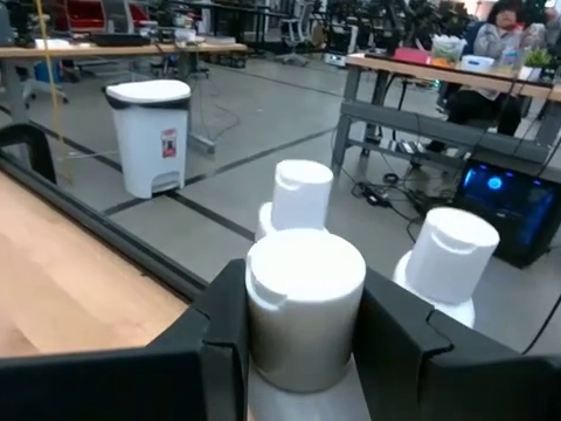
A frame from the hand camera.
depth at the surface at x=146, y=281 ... 1.2 ft
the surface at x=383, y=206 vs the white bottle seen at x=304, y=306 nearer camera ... the white bottle seen at x=304, y=306
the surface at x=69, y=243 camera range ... 1.3 ft
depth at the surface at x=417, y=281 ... 0.5 ft
